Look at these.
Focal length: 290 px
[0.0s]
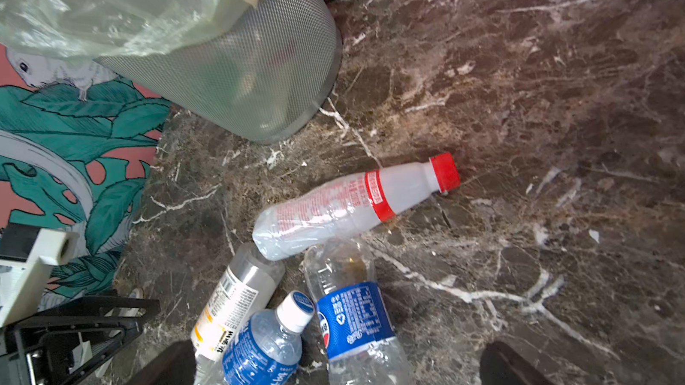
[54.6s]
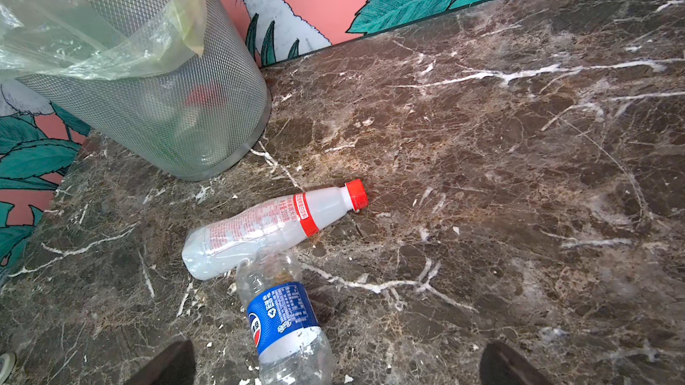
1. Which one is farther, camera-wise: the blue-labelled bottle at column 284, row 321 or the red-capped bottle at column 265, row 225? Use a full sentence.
Looking at the blue-labelled bottle at column 284, row 321 and the red-capped bottle at column 265, row 225, the one further back is the red-capped bottle.
